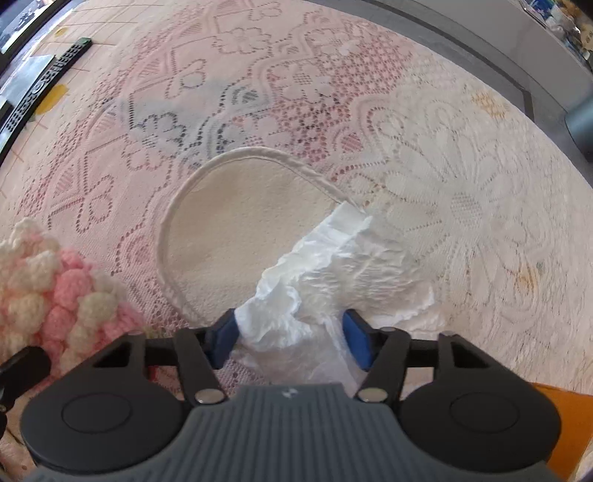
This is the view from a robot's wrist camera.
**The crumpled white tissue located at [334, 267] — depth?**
~13 cm

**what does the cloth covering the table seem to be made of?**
It looks like it's made of lace.

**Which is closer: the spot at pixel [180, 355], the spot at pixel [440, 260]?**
The spot at pixel [180, 355]

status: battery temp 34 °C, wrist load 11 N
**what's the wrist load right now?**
11 N

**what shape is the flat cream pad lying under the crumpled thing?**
It looks round, with a stitched edge.

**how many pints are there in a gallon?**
There are 8 pints in a gallon.

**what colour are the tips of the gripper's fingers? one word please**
blue

